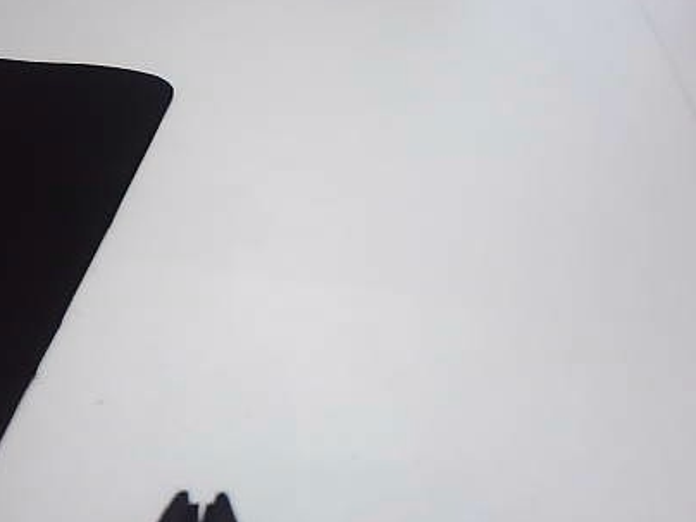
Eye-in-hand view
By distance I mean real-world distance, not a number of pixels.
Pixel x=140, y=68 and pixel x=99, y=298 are 17.6 cm apart.
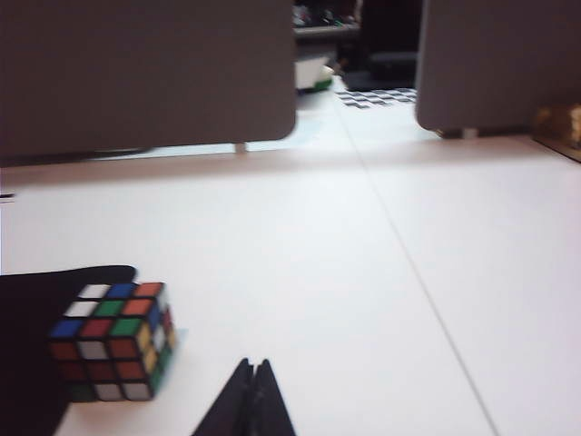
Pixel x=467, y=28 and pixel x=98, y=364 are 66.2 cm apart.
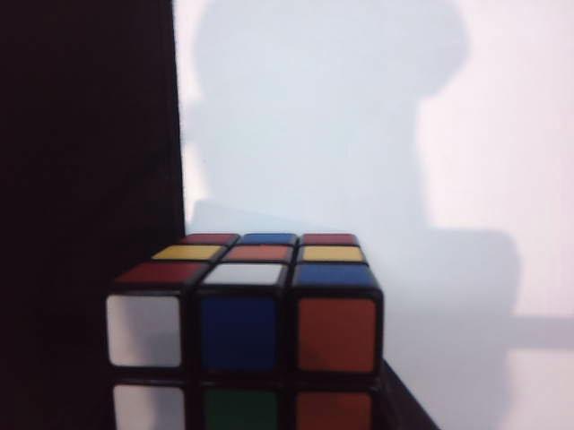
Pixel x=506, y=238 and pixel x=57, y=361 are 15.9 cm apart.
